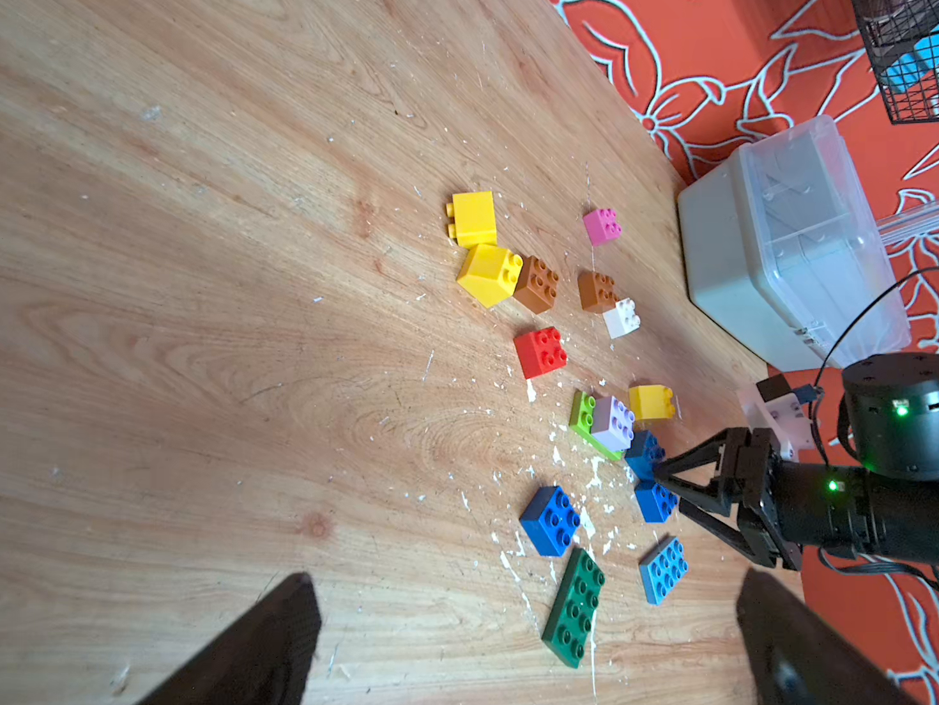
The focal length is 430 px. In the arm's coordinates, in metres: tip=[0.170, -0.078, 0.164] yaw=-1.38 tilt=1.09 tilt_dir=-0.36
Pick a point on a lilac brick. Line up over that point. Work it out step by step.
Lilac brick: at (614, 418)
Where the gripper would land: (284, 564)
Gap right in the picture ≈ 0.229 m
Gap up in the picture ≈ 0.096 m
Picture right, in the arm's axes = (cos(yaw), sin(yaw)) = (cos(-1.38), sin(-1.38)) = (0.190, -0.982)
Picture up, in the arm's axes = (-sin(yaw), cos(yaw)) = (0.982, 0.190)
Move = gap right · picture right + gap up · picture up = 0.229 · (0.190, -0.982) + 0.096 · (0.982, 0.190) = (0.138, -0.207) m
New position = tip + move = (0.170, -0.078) + (0.138, -0.207) = (0.308, -0.285) m
Length of the move = √(0.138² + (-0.207)²) = 0.249 m
Already lined up (within 0.02 m)? 0.249 ≥ 0.02, so no
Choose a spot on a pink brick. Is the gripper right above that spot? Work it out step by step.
Pink brick: at (601, 221)
Where the gripper would land: (284, 564)
Gap right in the picture ≈ 0.246 m
Gap up in the picture ≈ 0.298 m
Picture right, in the arm's axes = (cos(yaw), sin(yaw)) = (cos(-1.38), sin(-1.38)) = (0.190, -0.982)
Picture up, in the arm's axes = (-sin(yaw), cos(yaw)) = (0.982, 0.190)
Move = gap right · picture right + gap up · picture up = 0.246 · (0.190, -0.982) + 0.298 · (0.982, 0.190) = (0.339, -0.185) m
New position = tip + move = (0.170, -0.078) + (0.339, -0.185) = (0.509, -0.263) m
Length of the move = √(0.339² + (-0.185)²) = 0.386 m
Lined up (within 0.02 m)? 0.386 ≥ 0.02, so no
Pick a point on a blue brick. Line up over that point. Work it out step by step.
Blue brick: at (549, 519)
Where the gripper would land: (284, 564)
Gap right in the picture ≈ 0.155 m
Gap up in the picture ≈ 0.021 m
Picture right, in the arm's axes = (cos(yaw), sin(yaw)) = (cos(-1.38), sin(-1.38)) = (0.190, -0.982)
Picture up, in the arm's axes = (-sin(yaw), cos(yaw)) = (0.982, 0.190)
Move = gap right · picture right + gap up · picture up = 0.155 · (0.190, -0.982) + 0.021 · (0.982, 0.190) = (0.050, -0.148) m
New position = tip + move = (0.170, -0.078) + (0.050, -0.148) = (0.220, -0.226) m
Length of the move = √(0.050² + (-0.148)²) = 0.156 m
Already lined up (within 0.02 m)? 0.156 ≥ 0.02, so no
